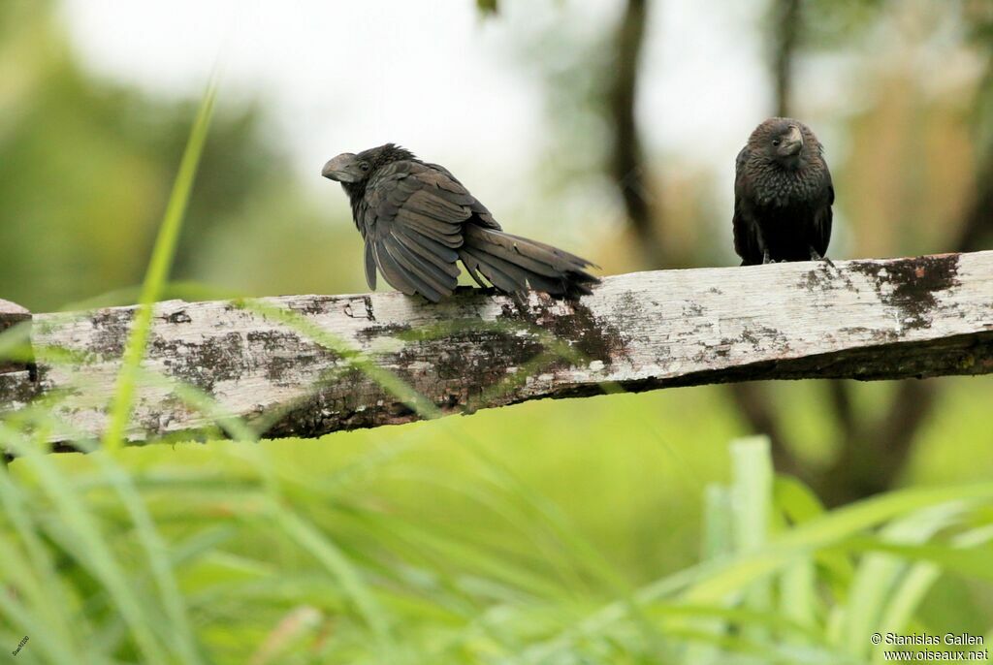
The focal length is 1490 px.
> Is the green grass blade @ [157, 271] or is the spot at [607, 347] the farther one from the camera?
The spot at [607, 347]
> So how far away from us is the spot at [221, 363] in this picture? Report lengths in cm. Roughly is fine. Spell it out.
One hundred sixty-eight centimetres
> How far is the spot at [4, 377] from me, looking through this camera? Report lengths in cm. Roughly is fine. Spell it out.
One hundred sixty-three centimetres
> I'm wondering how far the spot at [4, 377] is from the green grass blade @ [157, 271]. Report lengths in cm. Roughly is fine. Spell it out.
Thirty-nine centimetres
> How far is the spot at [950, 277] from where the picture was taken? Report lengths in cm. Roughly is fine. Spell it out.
One hundred eighty-three centimetres
